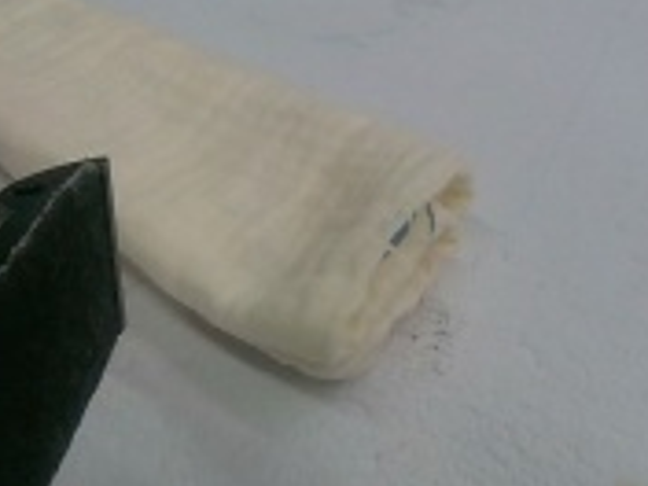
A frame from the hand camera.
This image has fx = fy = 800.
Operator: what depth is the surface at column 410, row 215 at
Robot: 186 millimetres
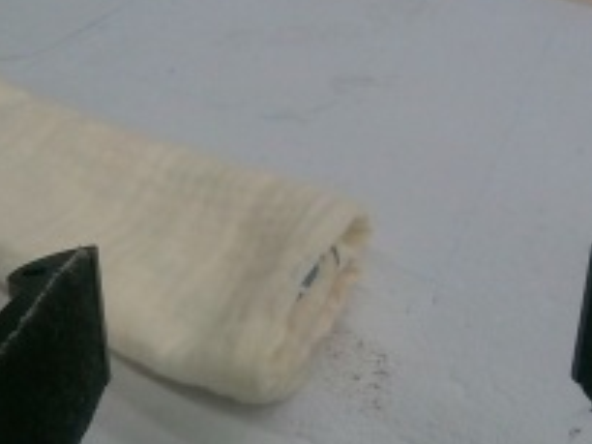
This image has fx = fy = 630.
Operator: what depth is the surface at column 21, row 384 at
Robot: 69 millimetres
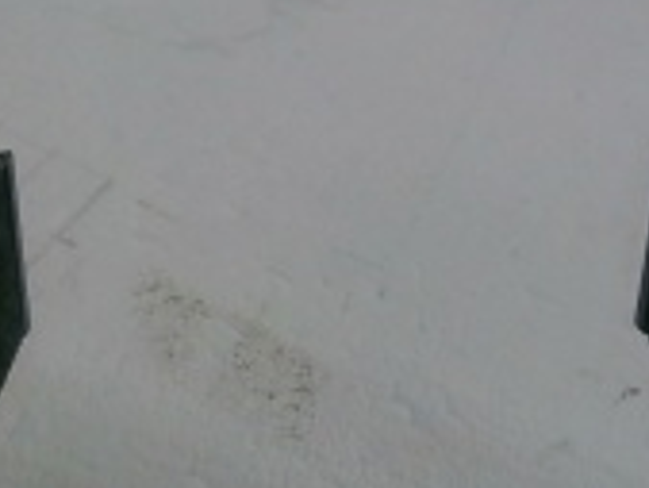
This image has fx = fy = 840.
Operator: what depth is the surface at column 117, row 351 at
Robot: 186 millimetres
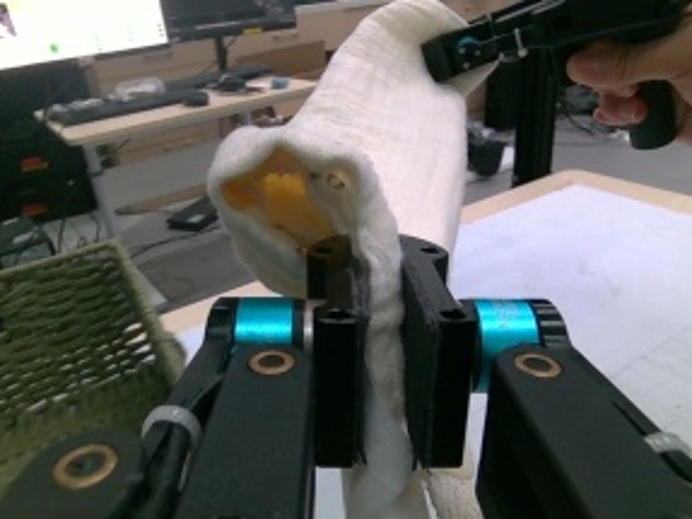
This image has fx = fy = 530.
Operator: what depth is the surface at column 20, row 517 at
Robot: 46 millimetres
